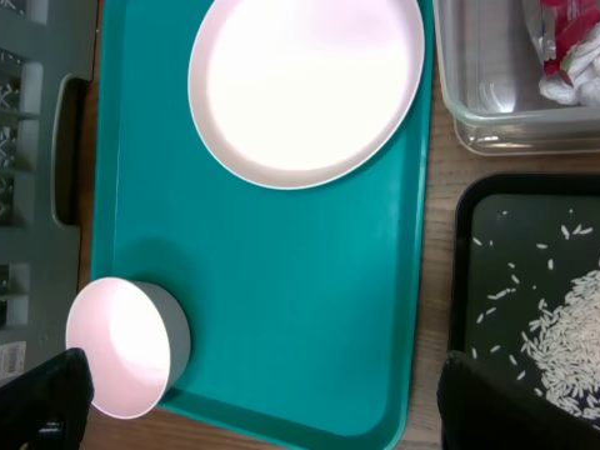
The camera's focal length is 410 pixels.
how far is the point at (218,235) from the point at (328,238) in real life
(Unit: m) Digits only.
0.099

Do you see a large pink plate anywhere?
yep

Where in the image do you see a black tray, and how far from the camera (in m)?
(469,250), 0.283 m

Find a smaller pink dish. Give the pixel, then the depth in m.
(123,348), 0.374 m

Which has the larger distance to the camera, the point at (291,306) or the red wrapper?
point at (291,306)

